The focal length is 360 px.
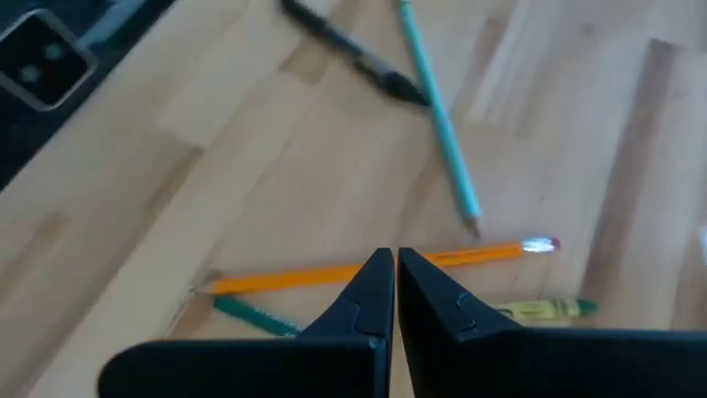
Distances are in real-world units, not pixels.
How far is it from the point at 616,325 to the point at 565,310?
2.7 cm

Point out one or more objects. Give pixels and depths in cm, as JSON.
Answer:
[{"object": "green pencil", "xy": [253, 315], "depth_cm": 17.8}, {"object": "black pen", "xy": [352, 50], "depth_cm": 23.4}, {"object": "orange pencil", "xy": [330, 272], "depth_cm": 18.5}, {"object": "teal pencil", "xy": [440, 122], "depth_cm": 21.5}, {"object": "yellow-green marker", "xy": [540, 306], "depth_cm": 17.4}]

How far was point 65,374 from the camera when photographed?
6.75 inches

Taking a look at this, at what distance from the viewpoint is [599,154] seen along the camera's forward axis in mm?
207

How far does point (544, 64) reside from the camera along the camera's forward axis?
0.23 meters

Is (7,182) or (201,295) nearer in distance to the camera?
(201,295)

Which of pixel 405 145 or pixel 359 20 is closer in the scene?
pixel 405 145

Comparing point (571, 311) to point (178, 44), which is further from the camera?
point (178, 44)

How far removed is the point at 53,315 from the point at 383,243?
17.4 cm

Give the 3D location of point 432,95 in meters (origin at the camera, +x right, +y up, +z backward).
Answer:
(0.045, 0.065, -0.221)

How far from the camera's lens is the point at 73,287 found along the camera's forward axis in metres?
0.19

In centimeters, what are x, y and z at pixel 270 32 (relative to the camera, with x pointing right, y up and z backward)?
(-6.3, 11.7, -24.8)

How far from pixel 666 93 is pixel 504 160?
117 millimetres

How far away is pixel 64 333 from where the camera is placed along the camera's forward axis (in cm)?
17.8

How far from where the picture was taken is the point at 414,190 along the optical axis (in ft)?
0.66

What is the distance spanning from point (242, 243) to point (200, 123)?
3.35 inches

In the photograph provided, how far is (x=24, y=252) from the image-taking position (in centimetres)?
19.4

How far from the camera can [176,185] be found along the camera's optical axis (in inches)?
8.14
